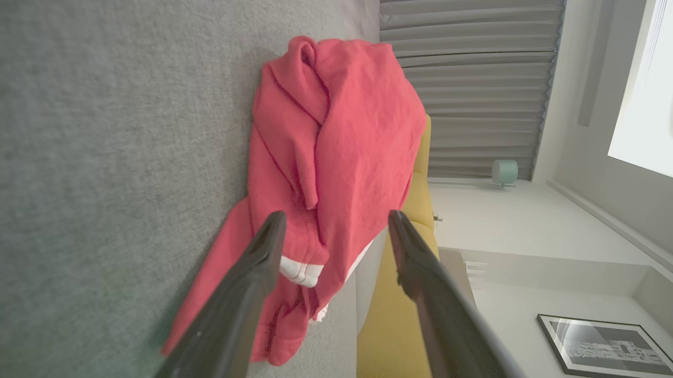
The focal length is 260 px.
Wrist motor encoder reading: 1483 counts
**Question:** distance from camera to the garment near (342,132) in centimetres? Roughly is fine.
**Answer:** Maybe 13 centimeters.

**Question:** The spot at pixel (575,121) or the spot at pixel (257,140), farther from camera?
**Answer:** Probably the spot at pixel (575,121).

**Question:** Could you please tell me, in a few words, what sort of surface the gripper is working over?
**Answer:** A grey fabric surface

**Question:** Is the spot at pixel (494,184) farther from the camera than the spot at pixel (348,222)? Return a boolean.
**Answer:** True

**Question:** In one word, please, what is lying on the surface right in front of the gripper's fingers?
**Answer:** Garment

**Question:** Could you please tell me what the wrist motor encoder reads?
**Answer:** 1483 counts

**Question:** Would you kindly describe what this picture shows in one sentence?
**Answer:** A crumpled red garment with some white parts lies on a grey fabric surface in front of two dark gripper fingers, with yellow upholstery, curtains and a framed picture in the background.

